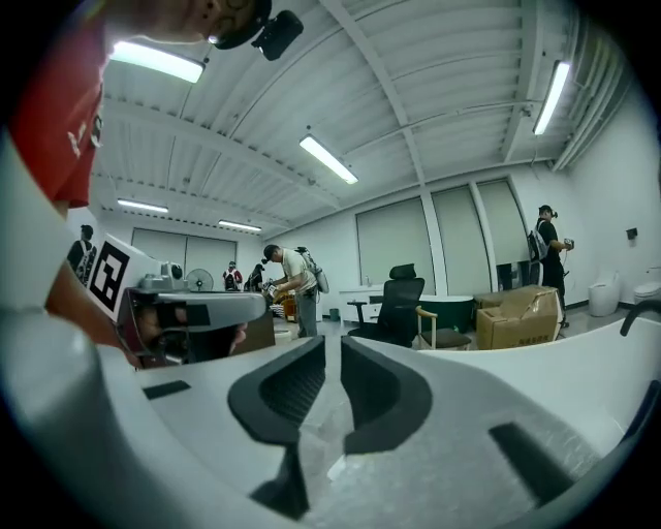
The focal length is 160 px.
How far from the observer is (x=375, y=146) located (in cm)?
203.7

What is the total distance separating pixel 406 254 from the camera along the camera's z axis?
10.090 ft

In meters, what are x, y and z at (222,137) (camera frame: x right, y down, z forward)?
(-1.464, -1.652, 1.503)

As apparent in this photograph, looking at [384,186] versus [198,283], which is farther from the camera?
[198,283]

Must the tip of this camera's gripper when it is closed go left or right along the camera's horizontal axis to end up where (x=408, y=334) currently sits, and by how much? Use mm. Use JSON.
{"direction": "right", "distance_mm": 701}

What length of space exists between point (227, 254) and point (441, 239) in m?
6.539

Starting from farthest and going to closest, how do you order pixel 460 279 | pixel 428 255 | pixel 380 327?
pixel 428 255 → pixel 460 279 → pixel 380 327

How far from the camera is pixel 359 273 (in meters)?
3.568

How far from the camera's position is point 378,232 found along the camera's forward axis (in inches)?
136.19

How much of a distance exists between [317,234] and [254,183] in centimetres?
214.5

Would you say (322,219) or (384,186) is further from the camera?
(322,219)

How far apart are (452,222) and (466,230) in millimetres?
300

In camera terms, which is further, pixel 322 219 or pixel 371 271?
pixel 322 219

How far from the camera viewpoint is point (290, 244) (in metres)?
5.055

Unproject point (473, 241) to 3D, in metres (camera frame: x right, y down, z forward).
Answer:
(2.594, -0.359, 2.254)

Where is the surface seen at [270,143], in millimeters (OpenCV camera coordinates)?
(-890, -1703, 1847)

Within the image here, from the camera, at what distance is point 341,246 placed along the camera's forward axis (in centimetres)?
388.1

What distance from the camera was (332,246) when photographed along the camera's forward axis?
13.268ft

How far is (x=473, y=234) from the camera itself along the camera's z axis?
7.405ft

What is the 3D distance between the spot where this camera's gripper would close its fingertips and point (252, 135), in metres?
2.580

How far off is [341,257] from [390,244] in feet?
4.051

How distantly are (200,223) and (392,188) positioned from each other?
576.6cm

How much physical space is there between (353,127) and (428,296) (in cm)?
296.0

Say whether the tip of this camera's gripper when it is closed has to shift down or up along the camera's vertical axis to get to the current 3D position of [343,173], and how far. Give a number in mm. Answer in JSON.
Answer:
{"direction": "up", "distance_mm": 1408}

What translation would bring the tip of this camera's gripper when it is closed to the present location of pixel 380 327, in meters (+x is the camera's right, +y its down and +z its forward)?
(0.551, 0.684, 1.506)

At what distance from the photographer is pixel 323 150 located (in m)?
1.718

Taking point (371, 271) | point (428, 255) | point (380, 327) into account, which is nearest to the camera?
point (380, 327)
